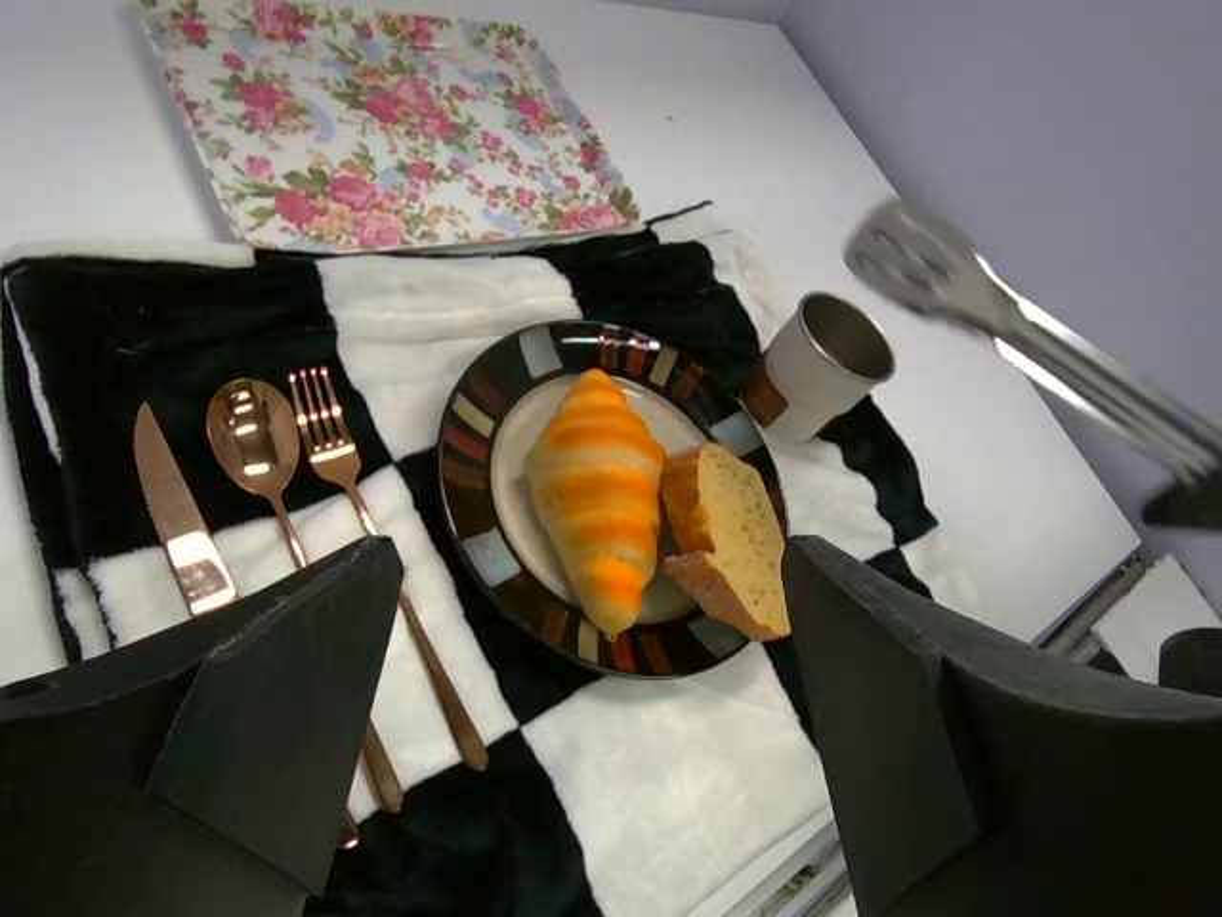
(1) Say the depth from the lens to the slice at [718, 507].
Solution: Seen from the camera, the slice at [718, 507] lies at a depth of 0.393 m.
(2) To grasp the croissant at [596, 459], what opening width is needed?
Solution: Edge to edge, the croissant at [596, 459] spans 0.065 m.
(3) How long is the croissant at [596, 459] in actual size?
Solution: Along its longest axis, the croissant at [596, 459] measures 0.109 m.
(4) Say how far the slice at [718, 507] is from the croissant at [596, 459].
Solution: In the real scene, the slice at [718, 507] and the croissant at [596, 459] are separated by 0.069 m, point to point.
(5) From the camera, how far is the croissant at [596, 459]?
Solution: Looking through the camera, the croissant at [596, 459] is about 0.385 m away.
